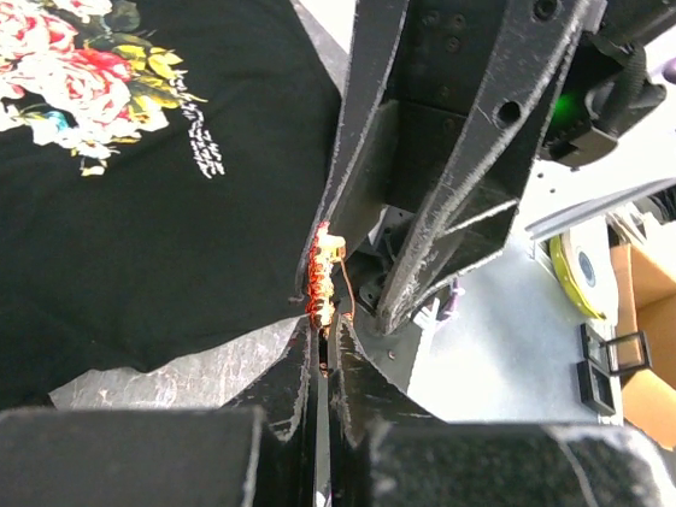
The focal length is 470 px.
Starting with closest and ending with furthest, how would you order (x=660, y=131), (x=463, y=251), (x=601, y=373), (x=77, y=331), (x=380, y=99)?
(x=380, y=99) → (x=463, y=251) → (x=77, y=331) → (x=660, y=131) → (x=601, y=373)

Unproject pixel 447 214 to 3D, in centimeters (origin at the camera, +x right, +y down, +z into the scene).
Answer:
(3.8, -1.3, 16.4)

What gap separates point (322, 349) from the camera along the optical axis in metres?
0.122

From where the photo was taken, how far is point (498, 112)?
0.158 meters

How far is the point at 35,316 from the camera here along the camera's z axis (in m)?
0.284

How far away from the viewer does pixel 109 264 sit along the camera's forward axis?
1.096 feet

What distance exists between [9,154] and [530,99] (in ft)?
1.093

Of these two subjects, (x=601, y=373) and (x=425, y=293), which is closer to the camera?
(x=425, y=293)

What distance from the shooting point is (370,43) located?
0.172m

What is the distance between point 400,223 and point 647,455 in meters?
0.532

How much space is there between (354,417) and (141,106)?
40.6cm

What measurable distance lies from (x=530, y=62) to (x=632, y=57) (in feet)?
0.413

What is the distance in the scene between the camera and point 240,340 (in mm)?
386

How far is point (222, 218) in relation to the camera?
41.8 cm

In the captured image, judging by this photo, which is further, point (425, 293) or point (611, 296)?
point (611, 296)

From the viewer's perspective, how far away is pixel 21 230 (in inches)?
11.92

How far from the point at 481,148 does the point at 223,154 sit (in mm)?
336

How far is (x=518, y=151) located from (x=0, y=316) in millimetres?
295

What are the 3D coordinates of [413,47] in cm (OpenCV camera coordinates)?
(2.9, -7.8, 18.0)

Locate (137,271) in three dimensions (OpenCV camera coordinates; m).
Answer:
(-0.149, 0.013, 0.347)

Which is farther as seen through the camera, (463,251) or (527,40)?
(463,251)

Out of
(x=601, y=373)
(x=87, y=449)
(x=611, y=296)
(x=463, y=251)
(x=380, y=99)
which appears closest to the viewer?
(x=87, y=449)

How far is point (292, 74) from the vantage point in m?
0.564
